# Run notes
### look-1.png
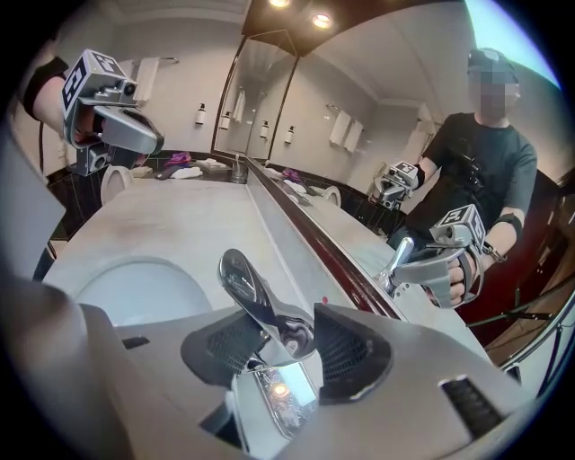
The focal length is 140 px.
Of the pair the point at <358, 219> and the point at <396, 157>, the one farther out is the point at <358, 219>.
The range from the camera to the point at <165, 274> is 20.0 centimeters.
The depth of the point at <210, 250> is 28.2 centimeters.
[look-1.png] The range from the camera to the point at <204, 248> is 28.0 centimeters.
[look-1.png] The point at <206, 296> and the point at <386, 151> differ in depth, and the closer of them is the point at <206, 296>.
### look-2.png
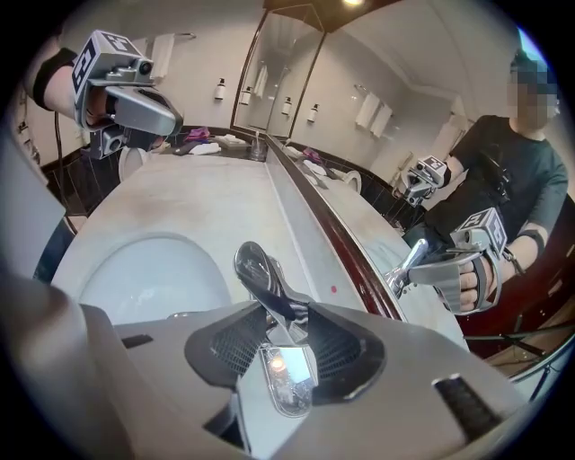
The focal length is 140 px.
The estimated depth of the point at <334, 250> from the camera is 19.7 centimeters.
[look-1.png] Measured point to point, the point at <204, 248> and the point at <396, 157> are 181.6 centimeters apart.
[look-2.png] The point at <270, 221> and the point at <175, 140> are 112.0 centimeters apart.
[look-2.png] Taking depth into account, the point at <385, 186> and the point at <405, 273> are 161.9 centimeters apart.
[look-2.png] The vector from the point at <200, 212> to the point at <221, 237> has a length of 10.5 centimeters.
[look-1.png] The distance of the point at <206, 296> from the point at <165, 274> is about 9.8 centimeters.
